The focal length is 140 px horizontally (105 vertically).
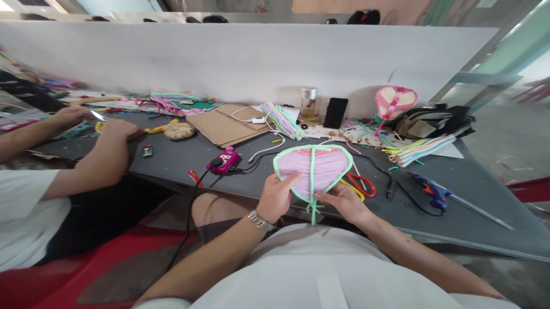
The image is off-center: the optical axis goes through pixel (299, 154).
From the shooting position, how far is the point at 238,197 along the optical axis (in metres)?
0.428

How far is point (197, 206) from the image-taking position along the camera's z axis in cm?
40.6

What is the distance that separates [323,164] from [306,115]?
0.485 meters

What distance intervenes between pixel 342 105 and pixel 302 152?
46.4 centimetres

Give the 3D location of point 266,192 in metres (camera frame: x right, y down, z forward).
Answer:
(-0.060, 0.094, 0.258)

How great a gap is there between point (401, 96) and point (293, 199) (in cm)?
62.7

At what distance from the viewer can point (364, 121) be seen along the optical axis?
25.81 inches

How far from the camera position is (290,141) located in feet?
1.860

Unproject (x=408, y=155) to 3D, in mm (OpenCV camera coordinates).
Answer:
(366, 9, 470)

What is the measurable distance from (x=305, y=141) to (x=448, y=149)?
56.1 centimetres

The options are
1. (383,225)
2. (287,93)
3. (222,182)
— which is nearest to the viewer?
(383,225)

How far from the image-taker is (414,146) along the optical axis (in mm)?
483

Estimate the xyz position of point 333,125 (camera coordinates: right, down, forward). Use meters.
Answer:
(0.153, -0.168, 0.630)

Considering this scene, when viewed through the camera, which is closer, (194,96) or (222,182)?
(222,182)

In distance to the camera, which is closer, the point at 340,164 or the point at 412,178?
the point at 340,164

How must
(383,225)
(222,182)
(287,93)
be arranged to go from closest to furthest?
(383,225)
(222,182)
(287,93)

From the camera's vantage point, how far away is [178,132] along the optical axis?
54.0 cm

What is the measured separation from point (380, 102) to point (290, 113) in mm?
389

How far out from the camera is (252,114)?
686 millimetres

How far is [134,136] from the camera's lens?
1.737 ft

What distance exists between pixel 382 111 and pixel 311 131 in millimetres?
302

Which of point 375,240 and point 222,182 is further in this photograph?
point 222,182

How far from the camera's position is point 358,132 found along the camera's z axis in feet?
2.047
